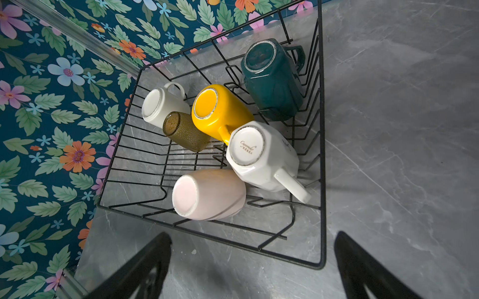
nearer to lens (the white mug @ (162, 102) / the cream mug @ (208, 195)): The cream mug.
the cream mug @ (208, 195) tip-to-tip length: 0.12 m.
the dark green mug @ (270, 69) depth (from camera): 0.21 m.
